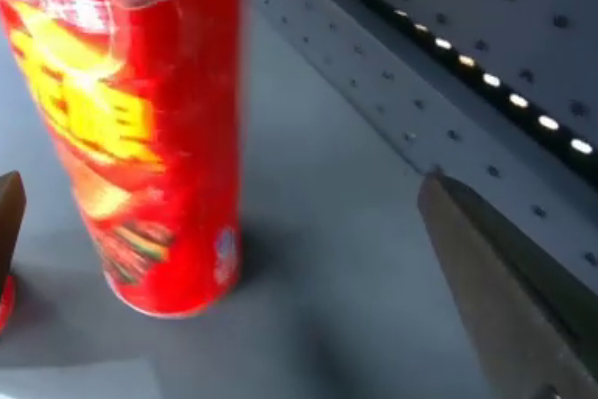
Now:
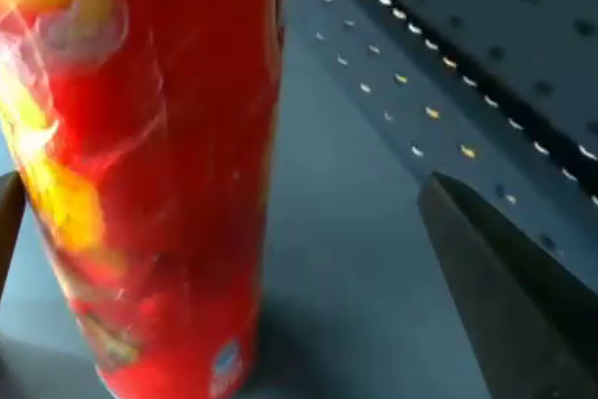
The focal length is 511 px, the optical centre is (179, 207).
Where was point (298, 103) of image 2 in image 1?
[262, 62]
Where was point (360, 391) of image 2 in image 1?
[327, 280]
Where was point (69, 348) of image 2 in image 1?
[83, 268]
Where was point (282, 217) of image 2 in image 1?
[255, 154]
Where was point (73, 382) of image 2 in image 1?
[90, 294]
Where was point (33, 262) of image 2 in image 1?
[43, 204]
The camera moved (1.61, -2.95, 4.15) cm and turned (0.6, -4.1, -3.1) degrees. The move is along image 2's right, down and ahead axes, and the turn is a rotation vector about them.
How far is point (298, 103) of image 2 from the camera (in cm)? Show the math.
Same point in image 1: (262, 62)
Lens distortion: small
With the camera's turn undone = (262, 62) rotated by (-0.6, 4.1, 3.1) degrees = (307, 71)
Shift in y = 71 − 103 = -32 px
Pixels from centre = 71 − 207 = -136 px
Depth = (focal length × move down − pixels from centre × move ahead) ÷ shift = (511 × (-2.95) − (-136) × 4.15) ÷ (-32) = (-1507.45 − (-564.4)) ÷ (-32) = -943.05 ÷ (-32) = 29.5 cm
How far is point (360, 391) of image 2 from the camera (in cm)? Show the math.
Same point in image 1: (327, 280)
Lens distortion: small
With the camera's turn undone = (327, 280) rotated by (-0.6, 4.1, 3.1) degrees = (363, 296)
Shift in y = 296 − 391 = -95 px
Pixels from centre = 296 − 207 = 89 px
Depth = (focal length × move down − pixels from centre × move ahead) ÷ shift = (511 × (-2.95) − 89 × 4.15) ÷ (-95) = (-1507.45 − 369.35) ÷ (-95) = -1876.8 ÷ (-95) = 19.8 cm
